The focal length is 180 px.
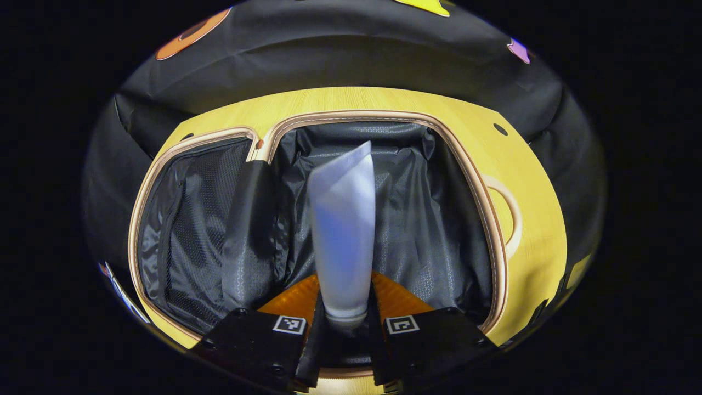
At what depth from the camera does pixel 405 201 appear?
19.9 cm

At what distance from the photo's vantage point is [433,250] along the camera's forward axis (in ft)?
0.568

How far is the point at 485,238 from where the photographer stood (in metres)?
0.130

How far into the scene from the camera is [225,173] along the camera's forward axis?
178mm

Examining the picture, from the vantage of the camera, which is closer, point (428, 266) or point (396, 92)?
point (428, 266)

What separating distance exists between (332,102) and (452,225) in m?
0.329

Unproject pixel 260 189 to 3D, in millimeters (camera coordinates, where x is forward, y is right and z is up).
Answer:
(146, -83, 11)

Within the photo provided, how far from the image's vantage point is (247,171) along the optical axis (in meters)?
0.151

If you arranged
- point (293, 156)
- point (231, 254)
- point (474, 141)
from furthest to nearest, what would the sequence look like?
point (474, 141), point (293, 156), point (231, 254)

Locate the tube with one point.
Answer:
(343, 230)

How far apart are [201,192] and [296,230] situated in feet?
0.492

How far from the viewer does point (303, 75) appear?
0.955 feet

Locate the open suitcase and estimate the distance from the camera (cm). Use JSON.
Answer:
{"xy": [384, 219], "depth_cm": 19.0}

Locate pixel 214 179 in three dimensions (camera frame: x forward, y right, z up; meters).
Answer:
(0.175, -0.177, 0.030)

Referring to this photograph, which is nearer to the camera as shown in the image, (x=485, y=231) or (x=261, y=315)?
(x=261, y=315)

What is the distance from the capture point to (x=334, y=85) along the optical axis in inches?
13.16

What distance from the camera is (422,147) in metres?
0.219

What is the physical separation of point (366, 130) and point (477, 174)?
0.143 m

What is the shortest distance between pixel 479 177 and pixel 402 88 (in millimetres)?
364
